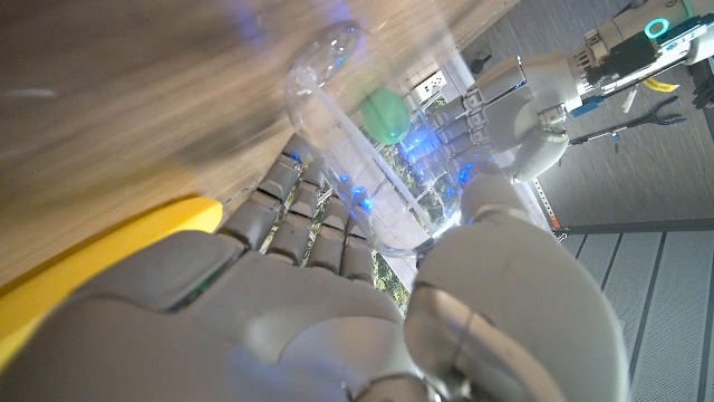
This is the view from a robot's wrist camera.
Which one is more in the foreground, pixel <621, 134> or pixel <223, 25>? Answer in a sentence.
Between pixel <621, 134> and pixel <223, 25>, the one closer to the camera is pixel <223, 25>.
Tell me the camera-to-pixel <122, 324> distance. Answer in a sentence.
The z-distance from the camera to pixel <122, 324> is 1.9 in.
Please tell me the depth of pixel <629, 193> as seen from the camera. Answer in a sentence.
Measured from the camera, pixel <629, 193> is 61.6 in away.
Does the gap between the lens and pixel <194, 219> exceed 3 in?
yes
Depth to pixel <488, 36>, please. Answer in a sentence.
From the lens, pixel <488, 36> is about 62.0 in away.
